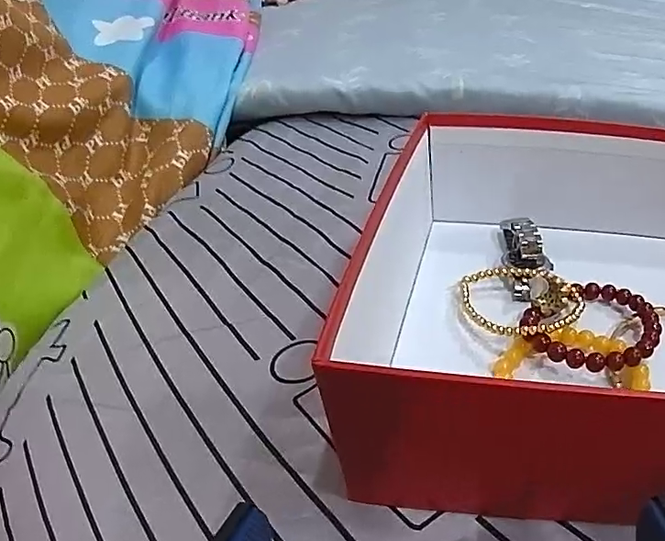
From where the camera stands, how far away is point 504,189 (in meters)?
0.289

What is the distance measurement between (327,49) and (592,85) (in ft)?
0.863

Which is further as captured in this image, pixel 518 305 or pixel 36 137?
pixel 36 137

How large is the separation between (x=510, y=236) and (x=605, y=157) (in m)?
0.065

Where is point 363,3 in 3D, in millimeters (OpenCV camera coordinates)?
(29, -394, 769)

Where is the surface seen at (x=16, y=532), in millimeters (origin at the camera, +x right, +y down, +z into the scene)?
(-132, 95, 183)

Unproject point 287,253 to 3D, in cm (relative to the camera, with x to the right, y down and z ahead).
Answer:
(-2.4, -0.9, 30.4)

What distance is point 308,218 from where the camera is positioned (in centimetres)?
33.4

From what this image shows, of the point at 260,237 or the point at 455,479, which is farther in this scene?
the point at 260,237

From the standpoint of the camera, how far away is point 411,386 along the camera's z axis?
134 millimetres

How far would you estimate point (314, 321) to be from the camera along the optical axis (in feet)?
0.843

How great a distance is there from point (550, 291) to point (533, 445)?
11.2cm

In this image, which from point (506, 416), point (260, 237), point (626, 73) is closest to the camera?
point (506, 416)

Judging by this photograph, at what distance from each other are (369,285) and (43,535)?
0.158 m

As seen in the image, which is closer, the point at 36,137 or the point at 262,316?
the point at 262,316

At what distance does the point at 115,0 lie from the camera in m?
0.515

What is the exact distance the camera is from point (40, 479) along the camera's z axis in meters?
0.203

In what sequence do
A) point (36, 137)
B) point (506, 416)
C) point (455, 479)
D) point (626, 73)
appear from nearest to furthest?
point (506, 416), point (455, 479), point (36, 137), point (626, 73)

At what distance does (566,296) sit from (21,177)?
1.097ft

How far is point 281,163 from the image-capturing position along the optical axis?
40.9 centimetres

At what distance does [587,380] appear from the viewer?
0.664ft

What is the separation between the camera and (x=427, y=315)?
0.248 meters

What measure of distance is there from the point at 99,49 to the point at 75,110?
0.097m
